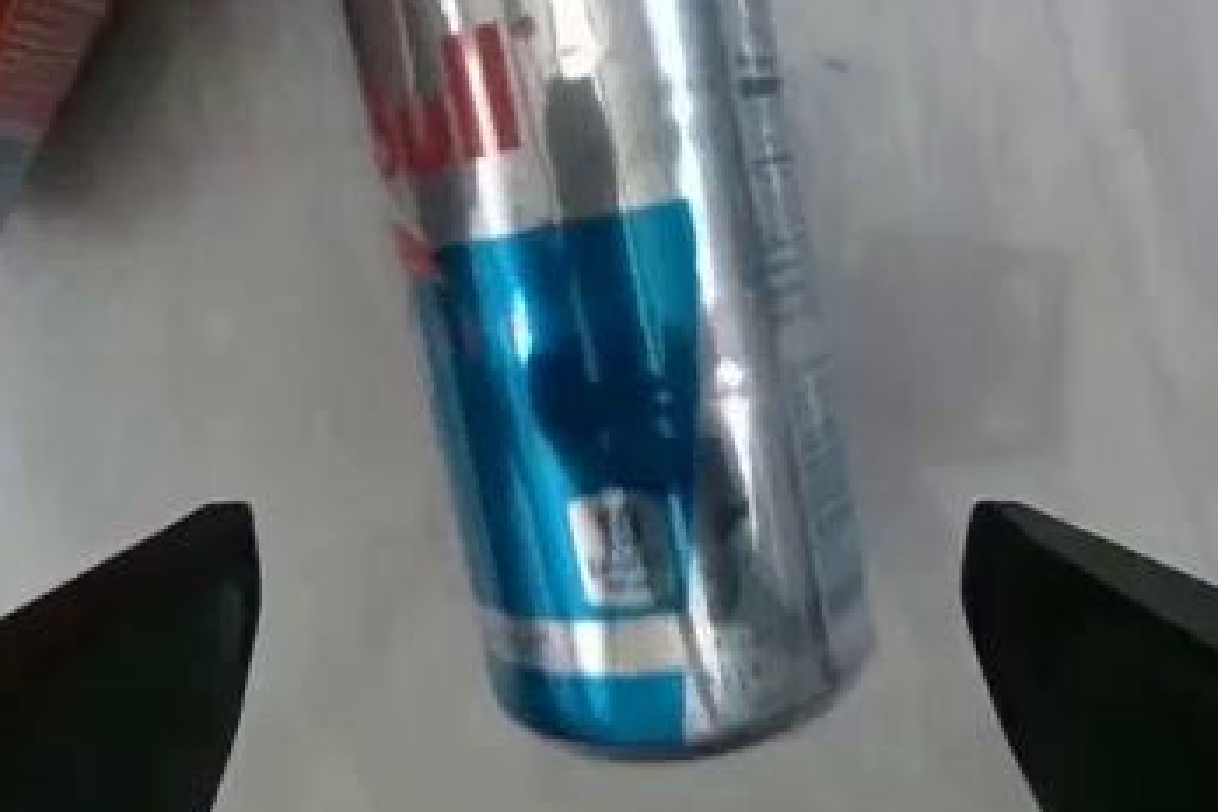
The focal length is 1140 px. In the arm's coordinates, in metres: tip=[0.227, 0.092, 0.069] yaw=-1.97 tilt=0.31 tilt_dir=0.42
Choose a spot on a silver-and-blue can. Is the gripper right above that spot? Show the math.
Silver-and-blue can: pixel (596, 264)
Where the gripper would land: (661, 488)
Offset right in the image ≈ -0.008 m
Offset up in the image ≈ 0.026 m
Image right, in the arm's axes = (cos(yaw), sin(yaw)) = (cos(-1.97), sin(-1.97)) = (-0.389, -0.921)
Image up, in the arm's axes = (-sin(yaw), cos(yaw)) = (0.921, -0.389)
Move = offset right × image right + offset up × image up = -0.008 × (-0.389, -0.921) + 0.026 × (0.921, -0.389) = (0.027, -0.003) m
New position = tip + move = (0.227, 0.092) + (0.027, -0.003) = (0.254, 0.089) m
Length of the move = √(0.027² + (-0.003)²) = 0.027 m
Lined up (within 0.02 m)? 0.027 ≥ 0.02, so no
